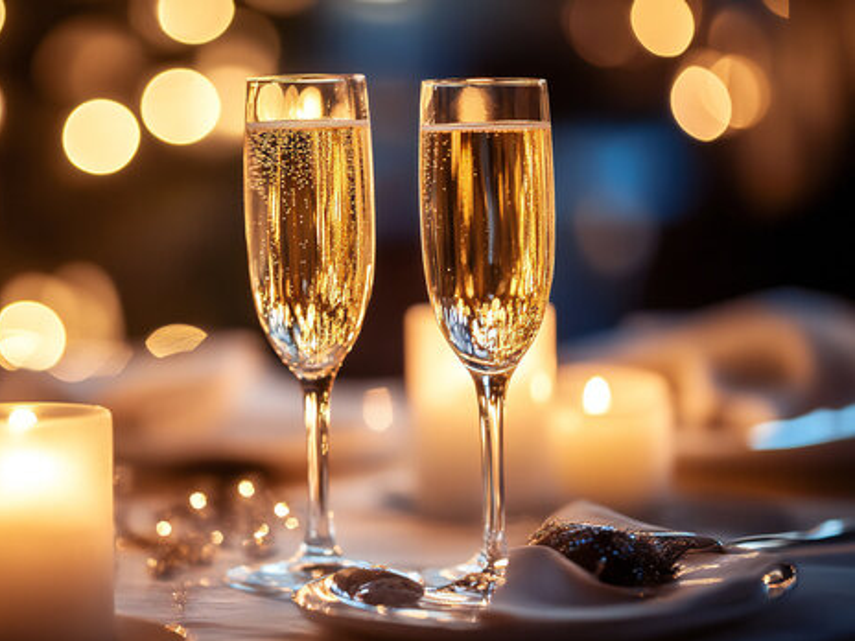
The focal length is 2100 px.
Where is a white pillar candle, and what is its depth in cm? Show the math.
Position in the image: (461, 420)
Edges: (428, 304), (511, 507)
Span in the image = sqrt((511 - 428)**2 + (507 - 304)**2) = 219 px
Physical span ~ 11.8 cm
Distance = focal length * physical span / span in the image = 2100 * 11.8 / 219 = 113.2 cm
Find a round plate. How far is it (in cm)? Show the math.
Position in the image: (566, 605)
Edges: (304, 616), (795, 582)
Span in the image = sqrt((795 - 304)**2 + (616 - 582)**2) = 492 px
Physical span ~ 19.0 cm
Distance = focal length * physical span / span in the image = 2100 * 19.0 / 492 = 81.1 cm
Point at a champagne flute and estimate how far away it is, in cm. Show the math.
Position in the image: (485, 260)
Edges: (485, 80), (485, 599)
Span in the image = 599 - 80 = 519 px
Physical span ~ 22.9 cm
Distance = focal length * physical span / span in the image = 2100 * 22.9 / 519 = 92.7 cm
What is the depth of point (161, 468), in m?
1.218
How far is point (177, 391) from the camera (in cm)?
122.4
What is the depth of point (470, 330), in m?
0.931
